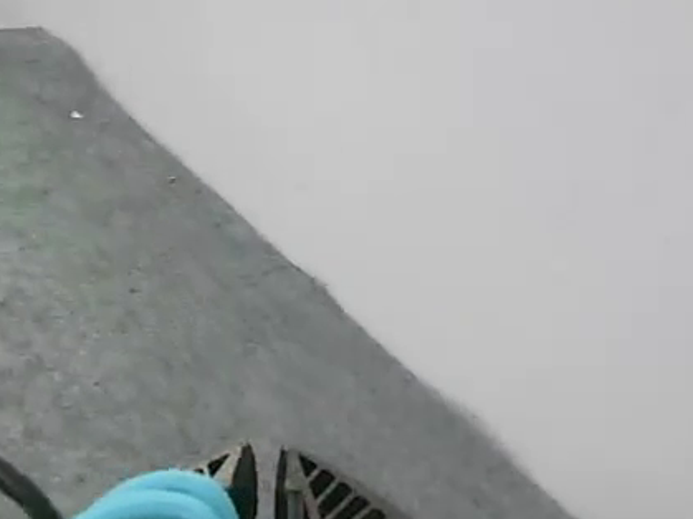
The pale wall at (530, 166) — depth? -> 0.438 metres
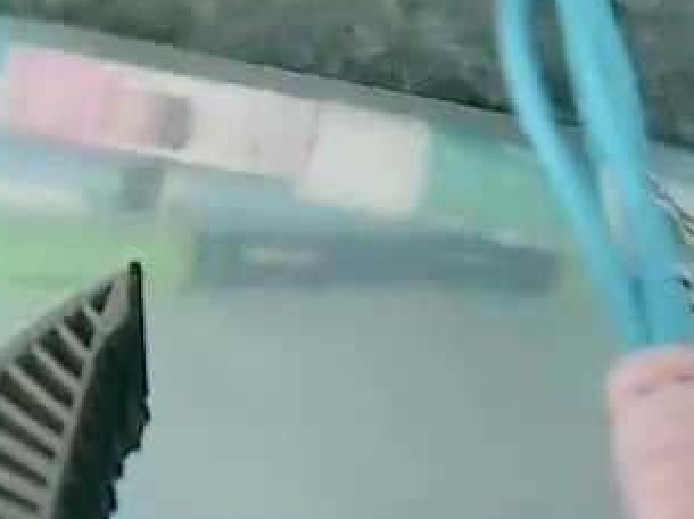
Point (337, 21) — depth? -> 0.207 metres
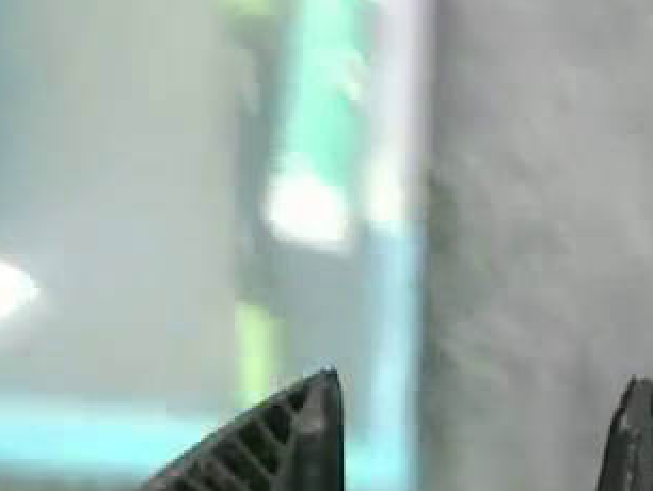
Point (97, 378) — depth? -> 0.249 metres
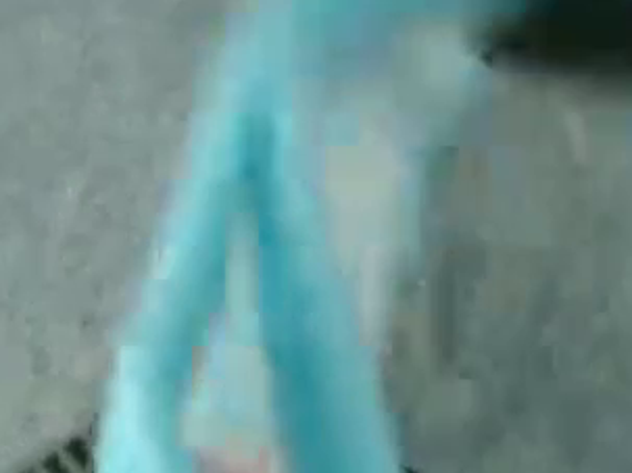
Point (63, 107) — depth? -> 0.372 metres
